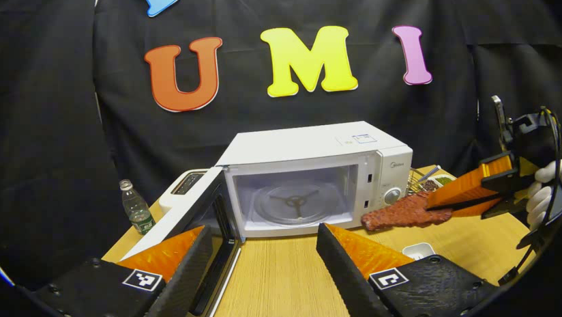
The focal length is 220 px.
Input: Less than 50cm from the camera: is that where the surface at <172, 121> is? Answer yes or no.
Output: No
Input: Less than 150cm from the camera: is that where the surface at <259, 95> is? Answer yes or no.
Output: Yes
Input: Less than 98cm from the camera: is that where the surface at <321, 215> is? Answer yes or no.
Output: Yes
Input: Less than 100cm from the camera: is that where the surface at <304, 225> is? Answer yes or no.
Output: Yes
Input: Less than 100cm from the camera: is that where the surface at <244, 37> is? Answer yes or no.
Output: Yes
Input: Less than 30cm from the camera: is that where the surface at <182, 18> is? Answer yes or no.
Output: No
